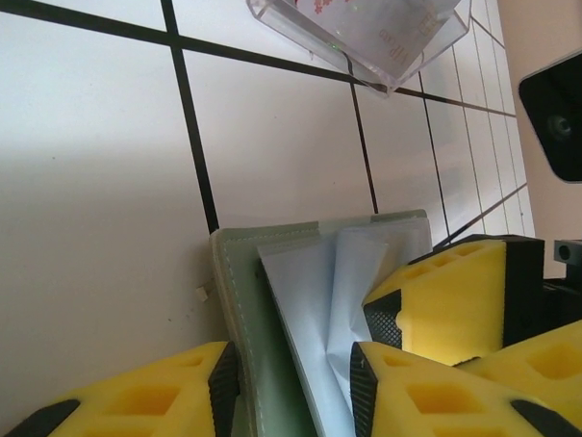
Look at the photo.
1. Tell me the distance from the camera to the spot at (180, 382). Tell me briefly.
About 6.9 cm.
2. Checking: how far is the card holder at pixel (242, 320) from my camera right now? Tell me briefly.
Roughly 10.7 cm from the viewpoint.
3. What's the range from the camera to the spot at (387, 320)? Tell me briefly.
14.3 cm.
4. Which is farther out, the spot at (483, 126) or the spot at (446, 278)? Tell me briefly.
That would be the spot at (483, 126).
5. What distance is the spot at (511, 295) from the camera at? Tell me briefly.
It's 14.6 cm away.
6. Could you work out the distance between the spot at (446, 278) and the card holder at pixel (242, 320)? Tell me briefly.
About 8.1 cm, straight-line.
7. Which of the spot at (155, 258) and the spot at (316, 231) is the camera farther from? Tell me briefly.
I think the spot at (316, 231).
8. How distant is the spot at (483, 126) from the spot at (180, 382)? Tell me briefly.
My estimate is 40.7 cm.
